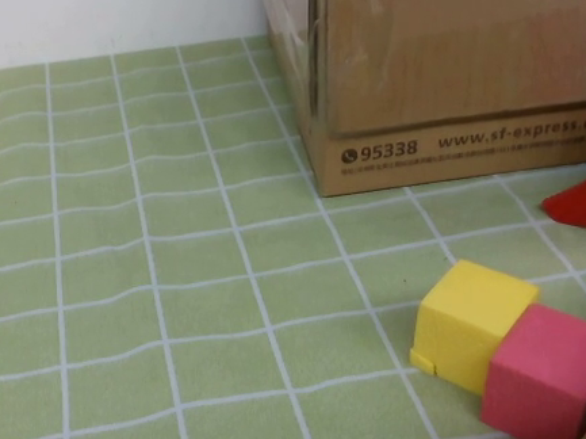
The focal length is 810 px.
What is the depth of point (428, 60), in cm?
39.8
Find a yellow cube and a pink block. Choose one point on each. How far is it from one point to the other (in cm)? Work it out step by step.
Yellow cube: pixel (475, 305), depth ≈ 32.8 cm
Pink block: pixel (550, 370), depth ≈ 29.8 cm
Offset across the image ≈ 2.9 cm
Depth offset = 32.8 - 29.8 = 3.0 cm
Straight-line distance = √(offset across the image² + depth offset²) = √(2.9² + 3.0²) = 4.2 cm
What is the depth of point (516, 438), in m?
0.321
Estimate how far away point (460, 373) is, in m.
0.339
